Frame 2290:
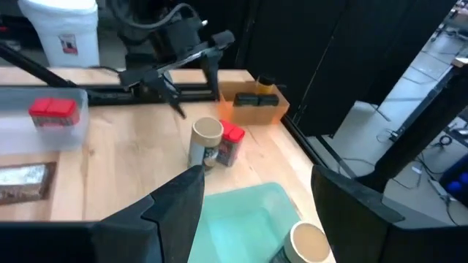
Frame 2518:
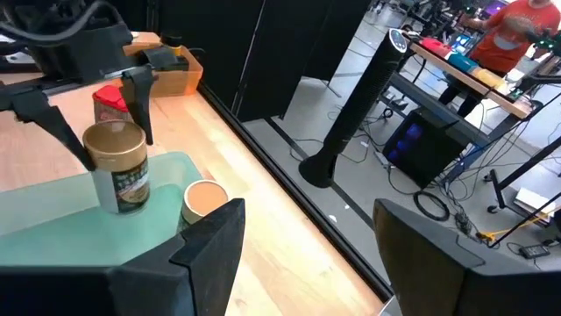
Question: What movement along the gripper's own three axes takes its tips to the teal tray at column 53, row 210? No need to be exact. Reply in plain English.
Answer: 0.31 m to the left, 0.14 m down and 0.22 m forward to get there.

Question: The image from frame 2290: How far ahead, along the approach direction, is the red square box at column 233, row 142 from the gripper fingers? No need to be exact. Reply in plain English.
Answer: Estimated 0.34 m.

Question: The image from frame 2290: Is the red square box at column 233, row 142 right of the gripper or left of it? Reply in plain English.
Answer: Hmm, left.

